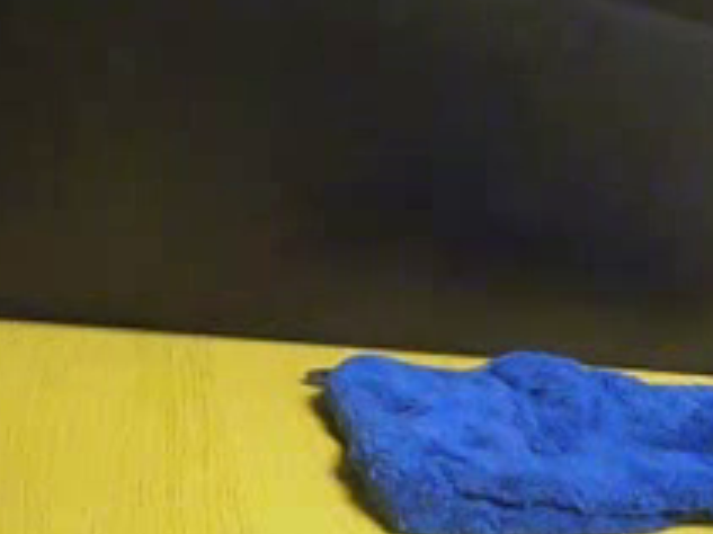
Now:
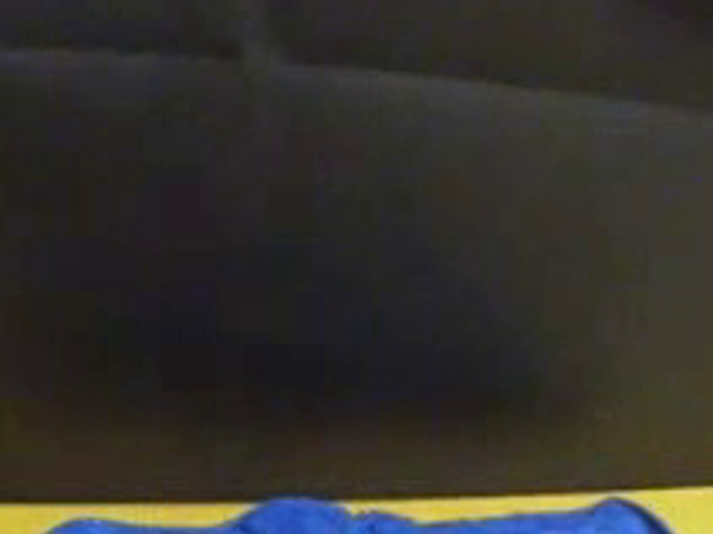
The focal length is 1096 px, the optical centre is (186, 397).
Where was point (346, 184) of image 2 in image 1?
[623, 101]
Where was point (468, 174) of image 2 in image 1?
[711, 106]
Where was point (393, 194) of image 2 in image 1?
[655, 114]
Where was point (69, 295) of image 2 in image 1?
[384, 163]
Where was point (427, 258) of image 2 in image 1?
[667, 169]
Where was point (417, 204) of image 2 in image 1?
[670, 124]
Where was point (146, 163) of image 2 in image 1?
[476, 61]
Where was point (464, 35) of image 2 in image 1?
out of view
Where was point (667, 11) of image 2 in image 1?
out of view
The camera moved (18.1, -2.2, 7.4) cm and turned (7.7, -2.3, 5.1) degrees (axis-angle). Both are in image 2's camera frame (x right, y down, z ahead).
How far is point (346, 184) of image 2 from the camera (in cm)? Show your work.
Match in image 1: (623, 101)
Lens distortion: too large to triangulate
Estimated depth ≈ 50.4 cm
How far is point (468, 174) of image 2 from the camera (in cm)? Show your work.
Match in image 1: (711, 106)
Lens distortion: too large to triangulate
Estimated depth ≈ 50.5 cm
